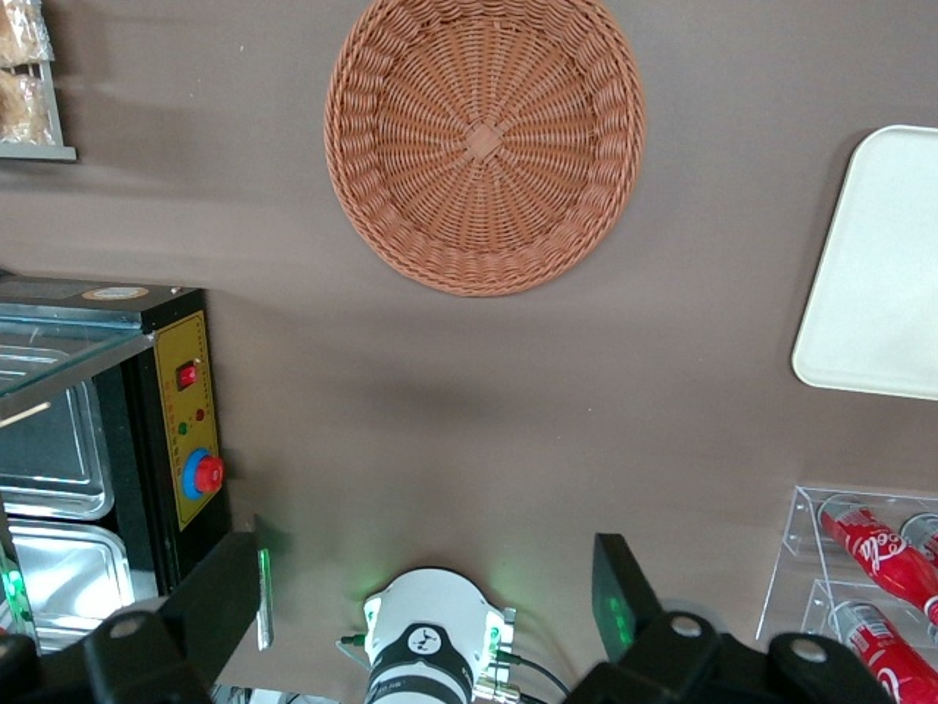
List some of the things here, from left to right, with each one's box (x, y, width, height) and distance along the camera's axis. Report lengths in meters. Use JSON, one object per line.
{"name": "gray rack", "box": [0, 62, 78, 99], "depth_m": 0.579}
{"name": "black toaster oven", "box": [0, 276, 232, 375], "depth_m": 0.585}
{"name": "silver metal tray", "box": [0, 383, 114, 138], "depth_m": 0.621}
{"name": "silver metal tray", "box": [9, 519, 126, 134], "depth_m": 0.655}
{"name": "round wicker basket", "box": [325, 0, 320, 296], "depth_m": 0.561}
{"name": "white rectangular tray", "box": [793, 126, 145, 273], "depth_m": 0.595}
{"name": "red Coca-Cola bottle", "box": [818, 494, 120, 129], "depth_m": 0.558}
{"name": "red Coca-Cola bottle", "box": [831, 601, 107, 103], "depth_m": 0.521}

